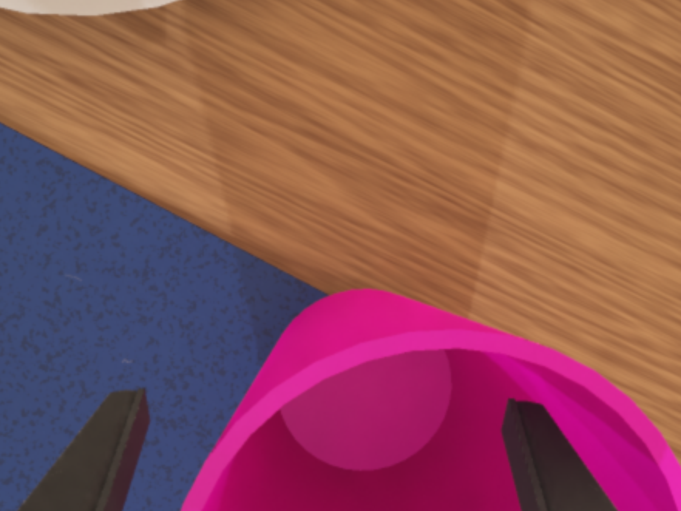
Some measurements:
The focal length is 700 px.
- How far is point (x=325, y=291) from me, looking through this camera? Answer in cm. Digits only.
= 22.4
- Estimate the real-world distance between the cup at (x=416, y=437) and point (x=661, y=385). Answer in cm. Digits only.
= 8.6
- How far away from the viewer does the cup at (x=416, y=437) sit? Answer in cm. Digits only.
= 22.5
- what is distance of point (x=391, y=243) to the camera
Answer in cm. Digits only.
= 22.4
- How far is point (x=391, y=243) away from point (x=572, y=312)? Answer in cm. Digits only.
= 6.5
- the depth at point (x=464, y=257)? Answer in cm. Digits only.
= 22.6
